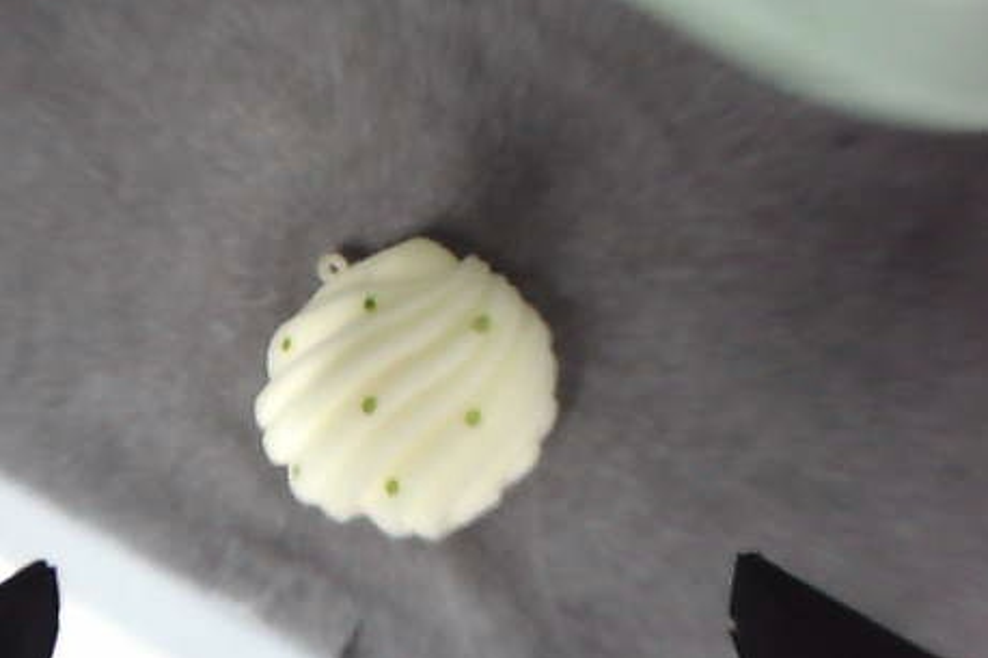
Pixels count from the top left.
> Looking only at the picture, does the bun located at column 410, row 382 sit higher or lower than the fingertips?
higher
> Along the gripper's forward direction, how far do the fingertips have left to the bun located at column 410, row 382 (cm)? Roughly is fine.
5
